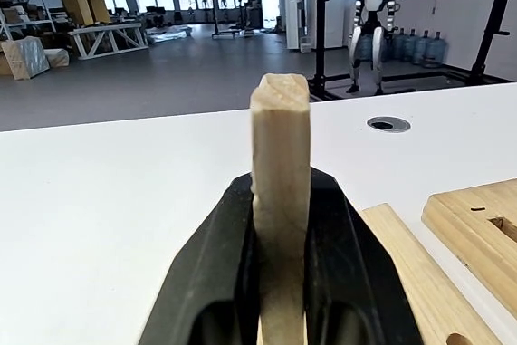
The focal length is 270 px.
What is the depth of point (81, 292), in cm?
15.8
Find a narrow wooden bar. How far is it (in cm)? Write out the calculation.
Position in the image: (282, 124)
Edge pixels: (253, 212), (308, 211)
Size in the image = √((308 - 253)² + (212 - 211)²) = 55 px
Actual size ≈ 1.2 cm
Depth = focal length · actual size / size in the image = 270 · 1.2 / 55 = 5.9 cm
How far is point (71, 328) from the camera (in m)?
0.14
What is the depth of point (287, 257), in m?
0.07
